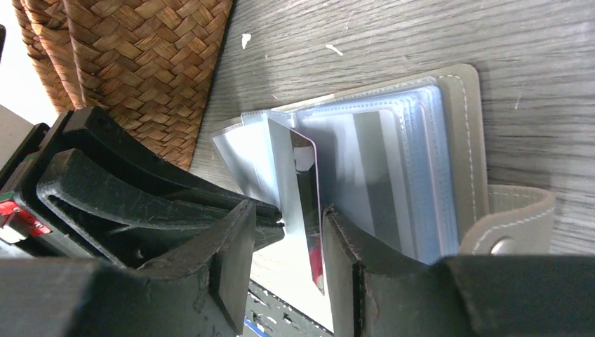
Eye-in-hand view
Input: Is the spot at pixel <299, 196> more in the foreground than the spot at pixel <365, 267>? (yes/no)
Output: No.
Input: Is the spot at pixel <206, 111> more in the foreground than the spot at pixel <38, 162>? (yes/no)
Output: No.
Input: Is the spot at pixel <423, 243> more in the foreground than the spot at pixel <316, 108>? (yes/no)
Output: Yes.
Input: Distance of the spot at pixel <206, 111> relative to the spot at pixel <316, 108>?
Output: 4.8 inches.
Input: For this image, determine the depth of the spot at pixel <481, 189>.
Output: 4.0 inches.
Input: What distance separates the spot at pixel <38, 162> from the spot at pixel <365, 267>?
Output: 5.1 inches.
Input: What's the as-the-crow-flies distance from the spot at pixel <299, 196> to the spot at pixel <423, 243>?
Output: 2.5 inches.
